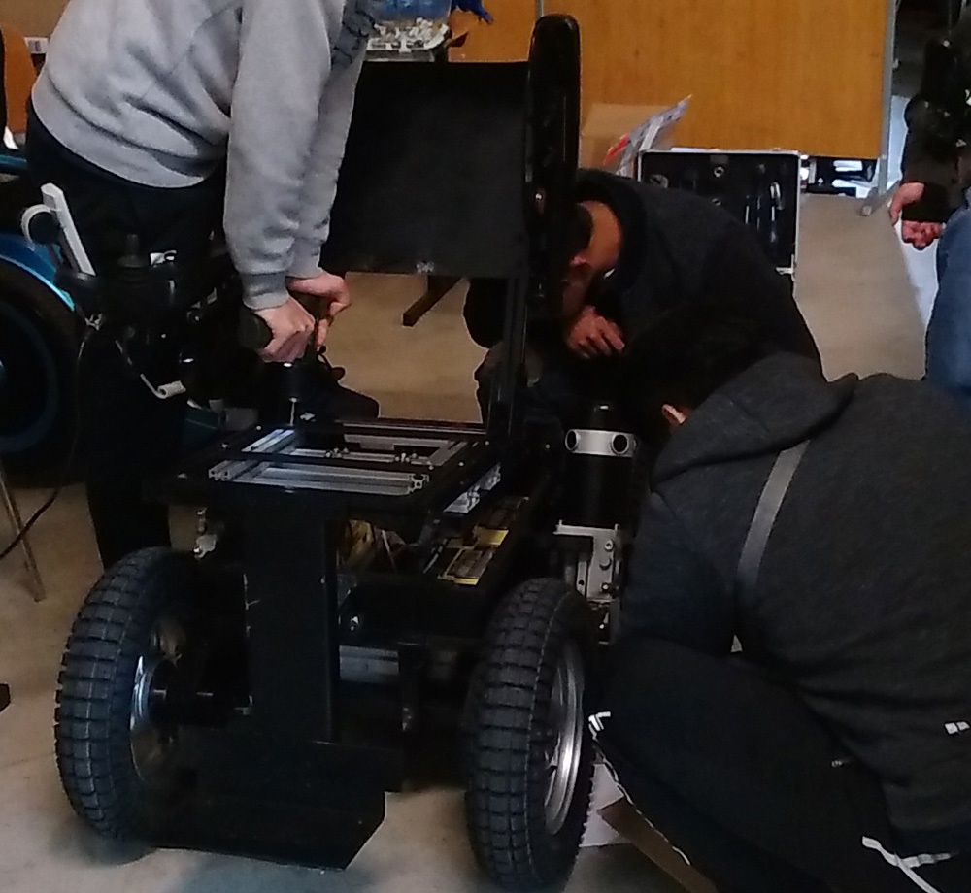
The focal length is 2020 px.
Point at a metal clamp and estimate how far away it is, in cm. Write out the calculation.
Pixel: (601, 444)
Opposite edges: (565, 441), (636, 446)
Apparent span = sqrt((636 - 565)^2 + (446 - 441)^2) = 71 px
Actual span: about 11.1 cm
Distance = focal length * actual span / apparent span = 2020 * 11.1 / 71 = 315.8 cm
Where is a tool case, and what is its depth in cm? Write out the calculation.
Pixel: (740, 191)
Opposite edges: (641, 152), (798, 220)
Apparent span = sqrt((798 - 641)^2 + (220 - 152)^2) = 171 px
Actual span: about 37.2 cm
Distance = focal length * actual span / apparent span = 2020 * 37.2 / 171 = 439.4 cm
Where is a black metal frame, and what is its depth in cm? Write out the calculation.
Pixel: (298, 581)
Opposite edges: (234, 849), (572, 22)
Apparent span = sqrt((572 - 234)^2 + (849 - 22)^2) = 893 px
Actual span: about 118.7 cm
Distance = focal length * actual span / apparent span = 2020 * 118.7 / 893 = 268.5 cm
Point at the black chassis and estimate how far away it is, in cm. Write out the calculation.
Pixel: (380, 477)
Opposite edges: (257, 855), (549, 16)
Apparent span = sqrt((549 - 257)^2 + (855 - 16)^2) = 888 px
Actual span: about 122.1 cm
Distance = focal length * actual span / apparent span = 2020 * 122.1 / 888 = 277.8 cm
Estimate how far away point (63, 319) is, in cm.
373.5
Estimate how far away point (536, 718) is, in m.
2.58
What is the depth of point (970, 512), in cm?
245.4
